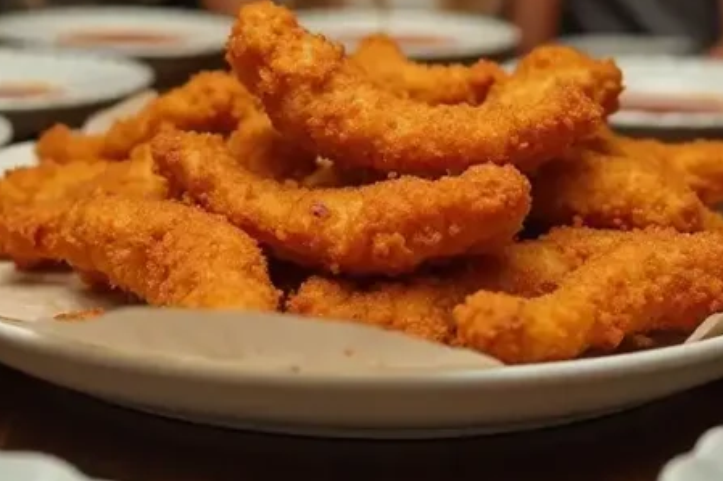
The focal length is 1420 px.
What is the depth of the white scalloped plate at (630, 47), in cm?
121.0
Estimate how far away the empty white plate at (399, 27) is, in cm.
104.4
